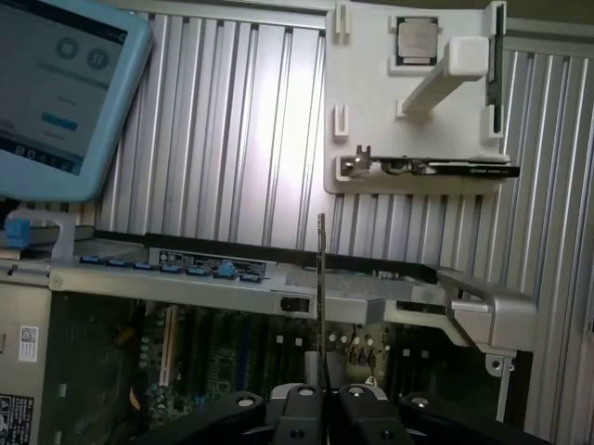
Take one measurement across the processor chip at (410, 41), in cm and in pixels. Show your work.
True span ≈ 4.5 cm
Edges: (395, 41), (437, 41)
Span in pixels = 437 − 395 = 42 px
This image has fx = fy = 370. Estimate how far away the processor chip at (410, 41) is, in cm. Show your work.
Distance = focal length × true span ÷ span in pixels = 370 × 4.5 ÷ 42 = 39.6 cm
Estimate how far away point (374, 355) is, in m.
0.405
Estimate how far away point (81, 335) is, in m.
0.300
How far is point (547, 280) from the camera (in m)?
0.421
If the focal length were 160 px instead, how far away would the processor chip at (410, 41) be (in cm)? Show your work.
Distance = focal length × true span ÷ span in pixels = 160 × 4.5 ÷ 42 = 17.1 cm
